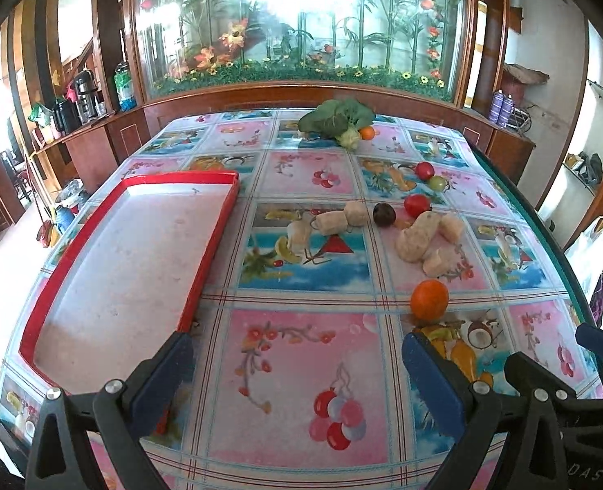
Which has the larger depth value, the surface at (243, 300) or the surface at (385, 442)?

the surface at (243, 300)

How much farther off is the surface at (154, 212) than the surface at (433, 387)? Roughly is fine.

9 inches

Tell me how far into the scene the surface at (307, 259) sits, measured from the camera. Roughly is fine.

10 inches

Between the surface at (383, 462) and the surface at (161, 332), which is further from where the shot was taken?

the surface at (161, 332)

